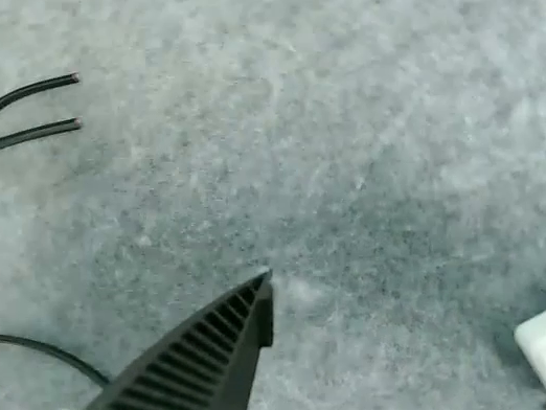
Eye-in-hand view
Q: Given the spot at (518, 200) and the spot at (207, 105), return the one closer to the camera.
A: The spot at (518, 200)
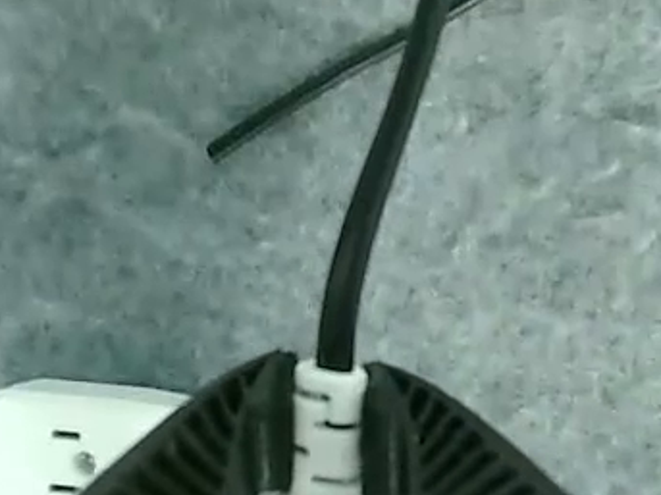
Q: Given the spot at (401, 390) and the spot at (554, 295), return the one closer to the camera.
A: The spot at (401, 390)
